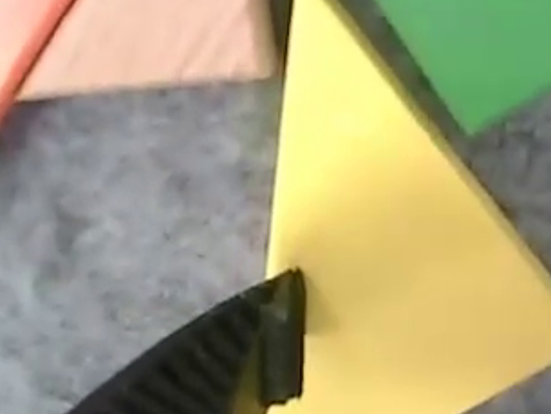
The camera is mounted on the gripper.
1. how far is it point [340, 385] to point [443, 297]
Use millimetres. A rough figure will do. Digits only.
22
2. distance from camera to point [373, 145] (millimetres)? A rough figure will do. Digits only.
106
3. For this image, determine the depth of point [443, 297]. Use millimetres. A rough figure will do. Digits only.
115
